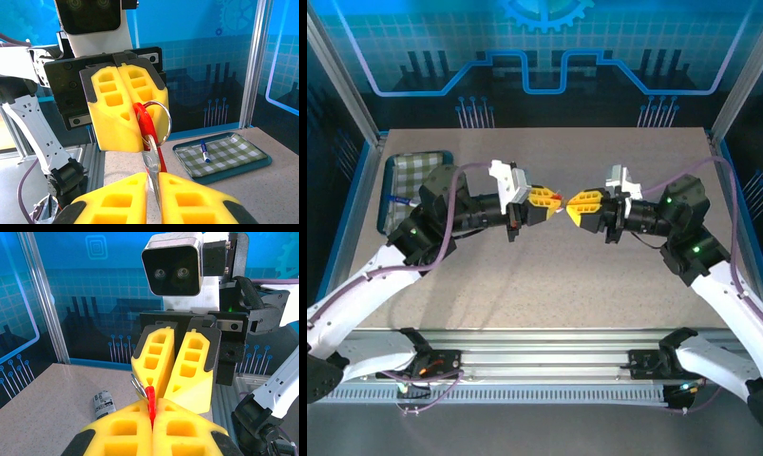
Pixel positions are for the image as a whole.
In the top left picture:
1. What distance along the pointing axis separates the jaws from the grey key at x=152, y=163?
0.8cm.
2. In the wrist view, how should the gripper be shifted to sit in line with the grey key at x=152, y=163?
Left by 0.0cm; up by 0.5cm.
